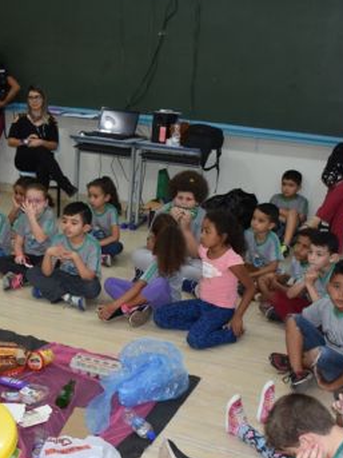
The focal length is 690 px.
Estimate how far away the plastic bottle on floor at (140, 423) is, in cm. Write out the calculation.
Edges: (124, 410), (154, 439)
True size ≈ 18.1 cm
Apparent size = √((154 - 124)² + (439 - 410)²) = 42 px
Depth = focal length × true size / apparent size = 690 × 18.1 / 42 = 297.4 cm
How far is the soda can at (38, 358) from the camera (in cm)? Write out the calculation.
Edges: (26, 359), (53, 359)
True size ≈ 13.7 cm
Apparent size = 53 - 26 = 27 px
Depth = focal length × true size / apparent size = 690 × 13.7 / 27 = 350.1 cm
